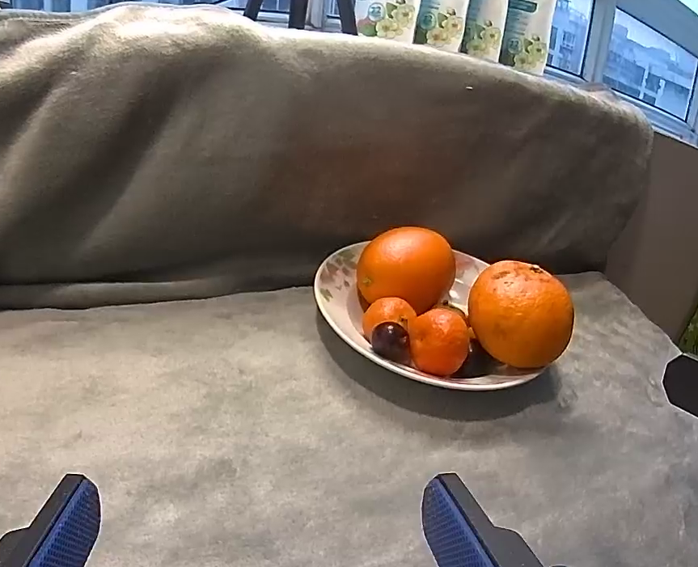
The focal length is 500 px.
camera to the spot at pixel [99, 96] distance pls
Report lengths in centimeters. around 26.8 cm
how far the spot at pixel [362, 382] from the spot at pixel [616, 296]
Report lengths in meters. around 0.336 m
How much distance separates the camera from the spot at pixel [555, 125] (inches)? around 16.4 in
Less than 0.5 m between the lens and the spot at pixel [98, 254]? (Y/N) Y
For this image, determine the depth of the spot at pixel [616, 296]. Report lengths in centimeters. around 48.4 cm
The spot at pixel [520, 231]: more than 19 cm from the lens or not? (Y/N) Y
